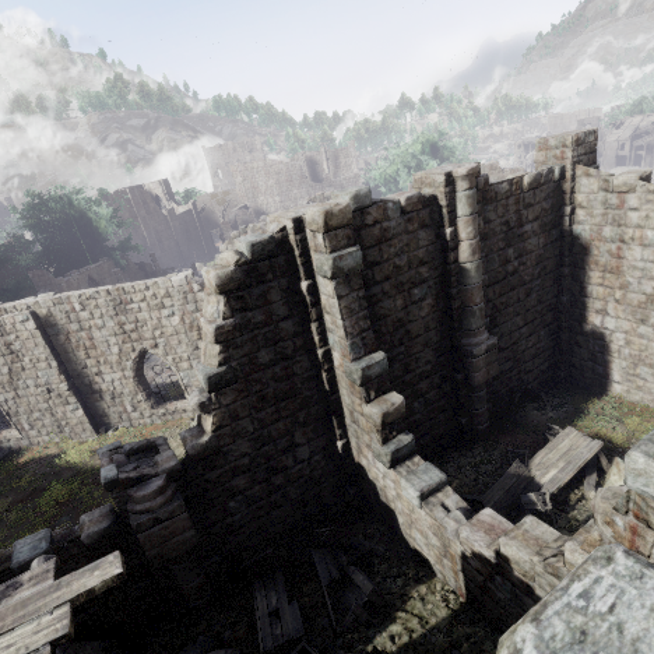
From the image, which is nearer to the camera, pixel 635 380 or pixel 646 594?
pixel 646 594

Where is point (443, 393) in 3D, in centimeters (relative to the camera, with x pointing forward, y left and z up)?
(1340, -362, -207)

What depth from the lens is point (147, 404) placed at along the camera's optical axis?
2117cm

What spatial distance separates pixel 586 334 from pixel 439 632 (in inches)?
428

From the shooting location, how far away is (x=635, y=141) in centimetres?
7690

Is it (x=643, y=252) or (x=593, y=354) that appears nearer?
(x=643, y=252)

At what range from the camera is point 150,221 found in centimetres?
7102

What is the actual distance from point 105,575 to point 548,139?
50.0ft

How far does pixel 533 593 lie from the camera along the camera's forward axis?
6.66 meters

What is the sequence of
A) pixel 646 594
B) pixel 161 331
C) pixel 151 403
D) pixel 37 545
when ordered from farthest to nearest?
pixel 151 403
pixel 161 331
pixel 37 545
pixel 646 594

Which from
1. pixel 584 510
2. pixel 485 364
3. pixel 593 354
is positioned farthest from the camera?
pixel 593 354

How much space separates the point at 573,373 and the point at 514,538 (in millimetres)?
10825

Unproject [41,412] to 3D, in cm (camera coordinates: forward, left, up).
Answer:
(2169, 1293, -401)

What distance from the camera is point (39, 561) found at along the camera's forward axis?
473 cm

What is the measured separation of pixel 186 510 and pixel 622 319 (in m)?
13.5

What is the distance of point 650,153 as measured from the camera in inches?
2947

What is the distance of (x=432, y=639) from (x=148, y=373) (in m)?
23.8

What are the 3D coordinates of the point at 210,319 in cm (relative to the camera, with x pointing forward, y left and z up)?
(993, 246, 13)

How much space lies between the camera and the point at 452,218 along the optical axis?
457 inches

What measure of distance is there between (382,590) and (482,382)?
6.38m

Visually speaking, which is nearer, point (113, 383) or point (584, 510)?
point (584, 510)

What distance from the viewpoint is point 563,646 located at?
4.06 feet

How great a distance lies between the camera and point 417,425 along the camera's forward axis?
43.3 feet
